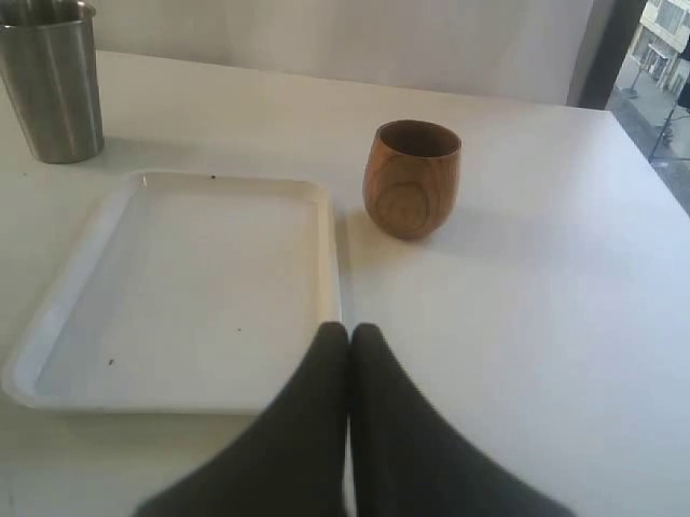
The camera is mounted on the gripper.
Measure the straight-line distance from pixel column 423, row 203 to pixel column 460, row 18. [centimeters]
It comes to 37.8 centimeters.
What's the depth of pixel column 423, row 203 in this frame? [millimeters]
406 millimeters from the camera.
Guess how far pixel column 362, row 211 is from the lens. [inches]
18.3 inches or so.
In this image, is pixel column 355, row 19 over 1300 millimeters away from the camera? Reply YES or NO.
NO
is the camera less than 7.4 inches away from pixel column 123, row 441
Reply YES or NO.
NO
